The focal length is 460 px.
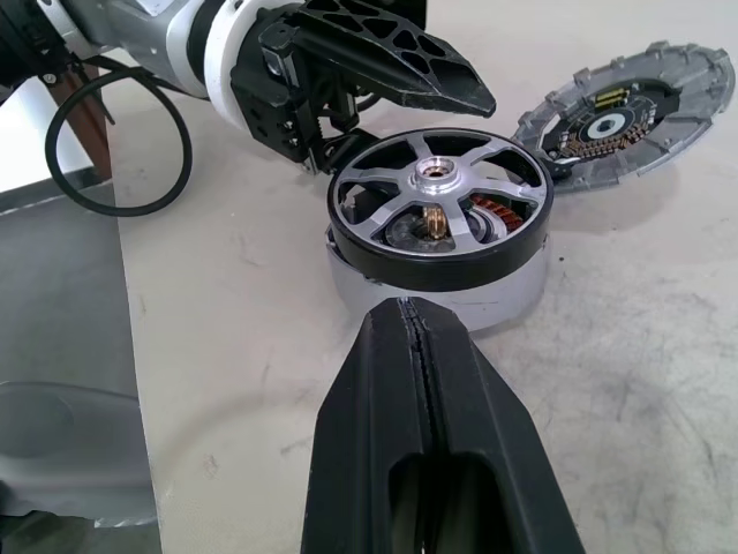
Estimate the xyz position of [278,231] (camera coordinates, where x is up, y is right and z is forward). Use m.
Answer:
(0.024, -0.046, 0.246)

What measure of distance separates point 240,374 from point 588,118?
19.8 cm

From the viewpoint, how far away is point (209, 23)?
19.0 centimetres

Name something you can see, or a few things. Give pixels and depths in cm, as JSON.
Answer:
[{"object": "spoked rotor", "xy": [437, 208], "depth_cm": 16.7}, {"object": "grey motor housing", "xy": [460, 302], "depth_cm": 16.7}]

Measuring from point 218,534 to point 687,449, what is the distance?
0.543 feet

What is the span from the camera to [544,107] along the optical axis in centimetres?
21.9

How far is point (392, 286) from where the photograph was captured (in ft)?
0.557

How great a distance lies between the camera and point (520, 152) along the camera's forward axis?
180 mm

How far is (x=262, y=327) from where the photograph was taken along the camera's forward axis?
0.206 metres

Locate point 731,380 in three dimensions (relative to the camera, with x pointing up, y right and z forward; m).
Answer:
(-0.040, 0.140, 0.169)

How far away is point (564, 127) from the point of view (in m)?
0.214

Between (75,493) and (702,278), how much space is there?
441 mm

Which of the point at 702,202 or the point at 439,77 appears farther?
the point at 702,202

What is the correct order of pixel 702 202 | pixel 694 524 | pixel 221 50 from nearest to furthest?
pixel 694 524
pixel 221 50
pixel 702 202

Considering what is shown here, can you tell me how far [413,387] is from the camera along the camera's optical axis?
6.5 centimetres

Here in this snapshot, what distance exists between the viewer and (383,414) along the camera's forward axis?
0.198 feet

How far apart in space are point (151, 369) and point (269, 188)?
0.408 ft
